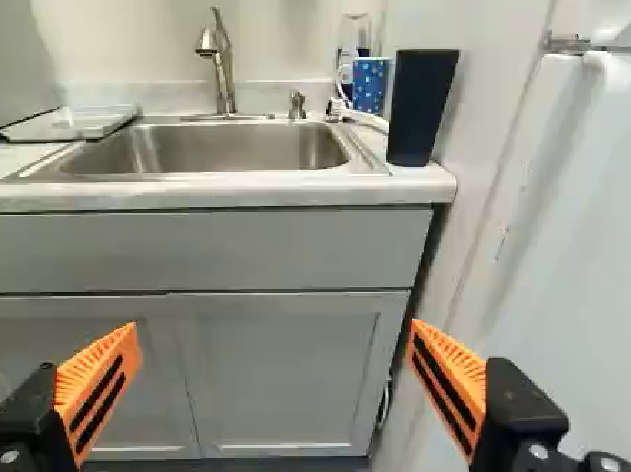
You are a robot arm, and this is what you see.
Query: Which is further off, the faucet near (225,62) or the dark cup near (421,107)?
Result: faucet
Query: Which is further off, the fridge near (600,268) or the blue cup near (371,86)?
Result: blue cup
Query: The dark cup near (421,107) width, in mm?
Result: 78
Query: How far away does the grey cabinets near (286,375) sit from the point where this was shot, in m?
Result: 0.729
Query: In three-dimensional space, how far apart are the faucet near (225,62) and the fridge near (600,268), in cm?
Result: 83.6
